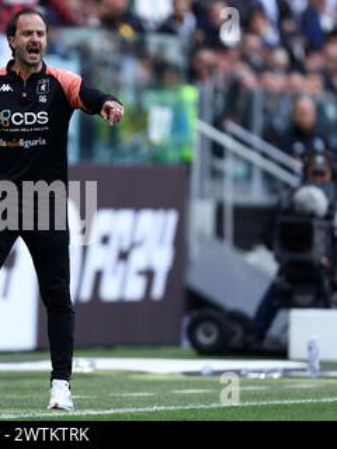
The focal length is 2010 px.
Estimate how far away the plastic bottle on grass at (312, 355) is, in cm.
1603.1
